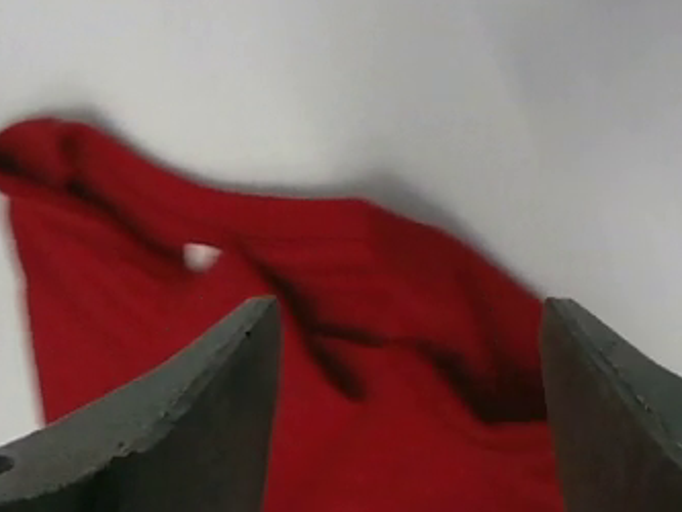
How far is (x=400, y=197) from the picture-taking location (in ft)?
0.88

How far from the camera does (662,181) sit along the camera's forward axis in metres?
0.22

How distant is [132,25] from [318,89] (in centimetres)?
8.9

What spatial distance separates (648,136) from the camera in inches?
8.62

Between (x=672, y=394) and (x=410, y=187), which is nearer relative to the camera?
(x=672, y=394)

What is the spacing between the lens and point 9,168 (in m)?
0.36

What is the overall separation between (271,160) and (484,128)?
0.09 metres

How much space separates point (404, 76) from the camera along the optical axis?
25.8 cm

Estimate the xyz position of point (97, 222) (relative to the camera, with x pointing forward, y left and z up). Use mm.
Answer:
(333, 98, 14)

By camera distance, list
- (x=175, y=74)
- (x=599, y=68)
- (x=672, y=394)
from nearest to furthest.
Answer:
(x=672, y=394)
(x=599, y=68)
(x=175, y=74)

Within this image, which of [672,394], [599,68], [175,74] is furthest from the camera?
[175,74]

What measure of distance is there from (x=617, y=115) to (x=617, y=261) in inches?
1.68

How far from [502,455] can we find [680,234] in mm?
90

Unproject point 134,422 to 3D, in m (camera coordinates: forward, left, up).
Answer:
(0.086, 0.022, -0.018)

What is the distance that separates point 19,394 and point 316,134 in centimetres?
23.3

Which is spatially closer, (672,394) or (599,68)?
(672,394)

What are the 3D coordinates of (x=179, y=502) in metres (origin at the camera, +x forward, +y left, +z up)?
(0.088, 0.017, -0.027)

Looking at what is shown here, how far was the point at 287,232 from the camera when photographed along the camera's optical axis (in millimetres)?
288

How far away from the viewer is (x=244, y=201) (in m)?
0.30

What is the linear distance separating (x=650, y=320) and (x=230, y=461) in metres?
0.16

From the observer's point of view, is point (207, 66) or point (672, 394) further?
point (207, 66)

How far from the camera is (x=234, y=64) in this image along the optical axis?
0.966 ft

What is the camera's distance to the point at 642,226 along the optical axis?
0.737 feet
